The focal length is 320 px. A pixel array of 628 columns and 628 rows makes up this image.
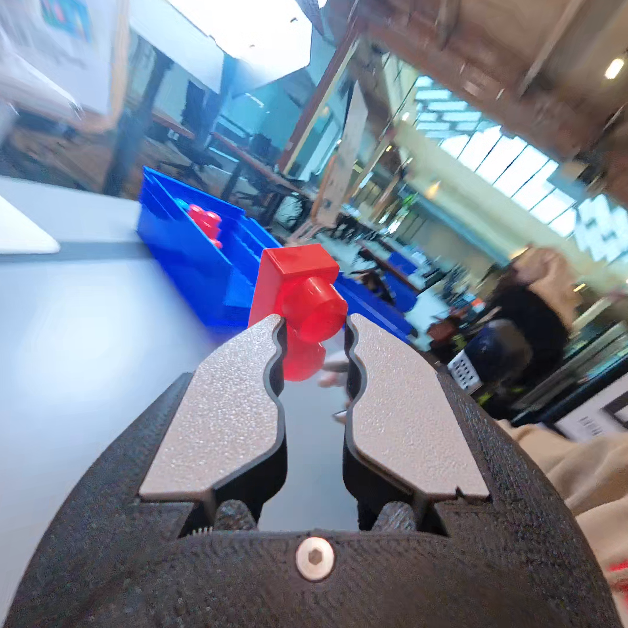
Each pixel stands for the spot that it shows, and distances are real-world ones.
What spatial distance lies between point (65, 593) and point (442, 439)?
0.07 m

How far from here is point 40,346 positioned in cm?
27.9

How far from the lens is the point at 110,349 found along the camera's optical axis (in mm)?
321

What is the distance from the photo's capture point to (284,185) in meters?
3.47

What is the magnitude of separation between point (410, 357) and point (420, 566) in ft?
0.20

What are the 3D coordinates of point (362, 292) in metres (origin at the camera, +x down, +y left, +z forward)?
(-0.064, -0.154, 1.007)

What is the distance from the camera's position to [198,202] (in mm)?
630

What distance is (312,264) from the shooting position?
143mm

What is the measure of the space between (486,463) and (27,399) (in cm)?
30.4

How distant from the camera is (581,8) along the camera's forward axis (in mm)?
3106

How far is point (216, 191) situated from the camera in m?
4.42

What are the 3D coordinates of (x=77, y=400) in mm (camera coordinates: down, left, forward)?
(71, 191, 256)

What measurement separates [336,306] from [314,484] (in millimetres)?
263

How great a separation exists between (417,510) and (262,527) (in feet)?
0.81

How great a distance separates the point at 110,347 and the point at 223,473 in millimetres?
318

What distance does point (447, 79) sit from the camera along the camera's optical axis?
4.63 meters

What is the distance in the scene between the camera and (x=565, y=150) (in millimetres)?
4286

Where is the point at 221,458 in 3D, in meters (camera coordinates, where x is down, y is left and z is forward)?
(0.032, 0.020, 0.067)
